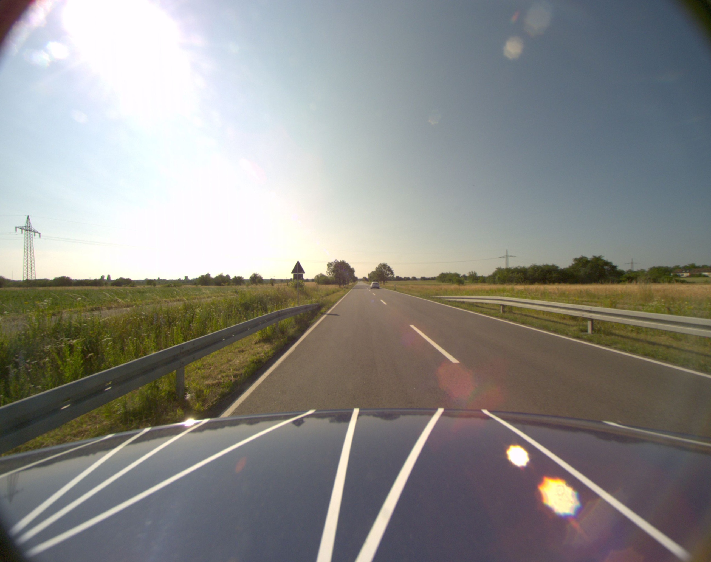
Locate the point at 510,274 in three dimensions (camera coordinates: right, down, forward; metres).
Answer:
(38.31, -2.37, 62.38)

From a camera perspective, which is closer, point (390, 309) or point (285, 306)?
point (390, 309)

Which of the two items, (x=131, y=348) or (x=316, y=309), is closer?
(x=131, y=348)

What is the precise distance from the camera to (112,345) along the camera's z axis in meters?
4.93

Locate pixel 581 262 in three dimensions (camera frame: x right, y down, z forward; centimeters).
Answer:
(6408, -615, 7113)

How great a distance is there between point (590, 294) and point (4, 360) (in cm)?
2255

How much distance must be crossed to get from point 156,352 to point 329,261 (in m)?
59.8

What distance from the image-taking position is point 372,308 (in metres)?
15.1

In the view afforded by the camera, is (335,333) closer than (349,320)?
Yes

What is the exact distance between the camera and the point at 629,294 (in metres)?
12.9

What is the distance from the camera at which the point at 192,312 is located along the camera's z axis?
25.2 feet

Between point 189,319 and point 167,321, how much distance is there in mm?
628

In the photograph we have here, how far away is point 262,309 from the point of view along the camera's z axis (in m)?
12.0

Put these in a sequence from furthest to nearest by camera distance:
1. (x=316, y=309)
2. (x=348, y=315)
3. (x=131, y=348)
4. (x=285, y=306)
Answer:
(x=285, y=306)
(x=316, y=309)
(x=348, y=315)
(x=131, y=348)

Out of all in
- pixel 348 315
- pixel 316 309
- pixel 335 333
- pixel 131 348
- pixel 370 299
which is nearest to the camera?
pixel 131 348

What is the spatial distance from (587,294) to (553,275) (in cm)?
6808

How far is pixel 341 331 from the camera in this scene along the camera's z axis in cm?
851

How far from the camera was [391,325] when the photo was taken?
9.35 m

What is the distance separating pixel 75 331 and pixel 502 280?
72.2 metres

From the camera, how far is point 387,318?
1078 cm

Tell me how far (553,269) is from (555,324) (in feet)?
264

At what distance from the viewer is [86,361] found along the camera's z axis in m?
4.40

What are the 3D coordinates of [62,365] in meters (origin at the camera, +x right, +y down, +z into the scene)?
(-4.75, 1.31, 4.03)
